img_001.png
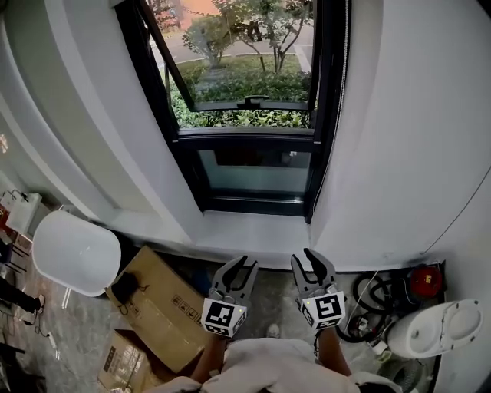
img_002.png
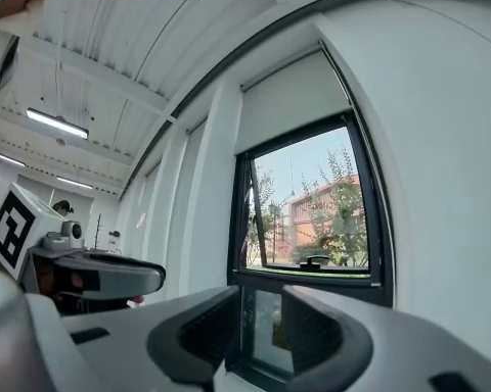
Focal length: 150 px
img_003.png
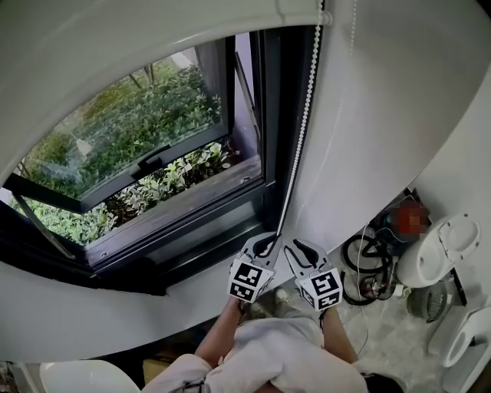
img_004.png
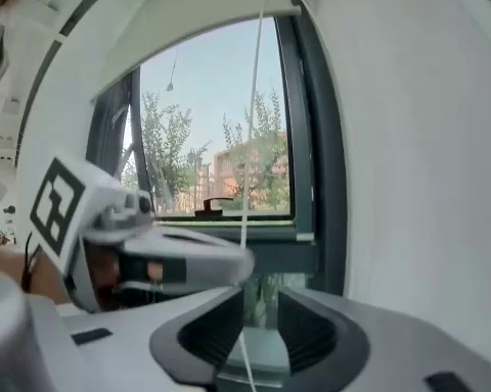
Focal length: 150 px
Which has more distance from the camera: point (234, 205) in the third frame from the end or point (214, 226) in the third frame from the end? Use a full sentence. Out of point (214, 226) in the third frame from the end and point (234, 205) in the third frame from the end, the one further from the camera is point (234, 205) in the third frame from the end.
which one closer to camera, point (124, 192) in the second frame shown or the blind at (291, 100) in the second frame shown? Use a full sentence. Looking at point (124, 192) in the second frame shown and the blind at (291, 100) in the second frame shown, what sits nearer the lens is the blind at (291, 100) in the second frame shown.
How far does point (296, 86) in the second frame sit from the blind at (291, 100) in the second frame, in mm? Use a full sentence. The actual distance between the blind at (291, 100) in the second frame and point (296, 86) in the second frame is close to 129 millimetres.
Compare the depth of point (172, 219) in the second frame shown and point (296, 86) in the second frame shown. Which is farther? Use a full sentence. Measured from the camera, the farther of point (172, 219) in the second frame shown and point (296, 86) in the second frame shown is point (172, 219) in the second frame shown.
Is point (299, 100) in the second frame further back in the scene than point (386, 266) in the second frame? yes
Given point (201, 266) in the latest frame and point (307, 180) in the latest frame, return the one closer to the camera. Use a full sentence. Depth-wise, of point (201, 266) in the latest frame and point (307, 180) in the latest frame, the nearer is point (201, 266) in the latest frame.
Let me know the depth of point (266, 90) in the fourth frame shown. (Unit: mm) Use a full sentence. Relative to the camera, point (266, 90) in the fourth frame shown sits at a depth of 457 millimetres.
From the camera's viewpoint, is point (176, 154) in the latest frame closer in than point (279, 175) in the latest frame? no
